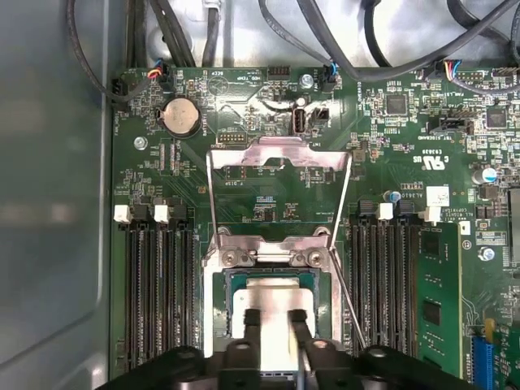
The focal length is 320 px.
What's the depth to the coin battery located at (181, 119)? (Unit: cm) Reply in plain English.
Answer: The distance between the lens and the coin battery located at (181, 119) is 17.7 centimetres.
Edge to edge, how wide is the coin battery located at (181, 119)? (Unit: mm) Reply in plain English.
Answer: The width across the coin battery located at (181, 119) works out to 24 millimetres.
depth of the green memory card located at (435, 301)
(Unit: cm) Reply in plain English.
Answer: The camera sees the green memory card located at (435, 301) at a depth of 15.8 centimetres.
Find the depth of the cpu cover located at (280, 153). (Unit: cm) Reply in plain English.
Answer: From the lens, the cpu cover located at (280, 153) is about 13.4 centimetres away.
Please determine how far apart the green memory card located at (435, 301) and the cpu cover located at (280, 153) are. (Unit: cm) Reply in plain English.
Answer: Between the green memory card located at (435, 301) and the cpu cover located at (280, 153), the distance is 10.8 centimetres.
